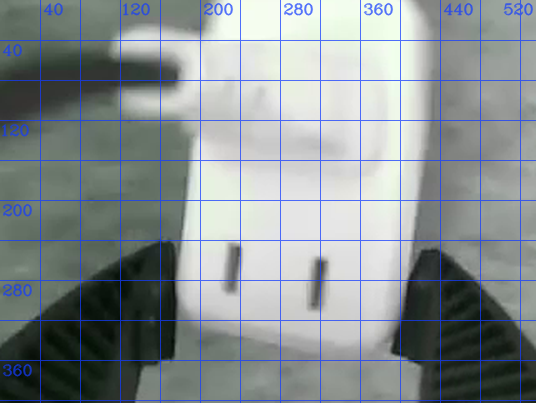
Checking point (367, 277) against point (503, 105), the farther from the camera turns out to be point (503, 105).
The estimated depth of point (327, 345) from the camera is 11.2 cm.
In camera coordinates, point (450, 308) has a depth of 11.2 cm.
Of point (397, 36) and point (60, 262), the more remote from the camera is point (60, 262).
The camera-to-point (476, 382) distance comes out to 9.8 cm.
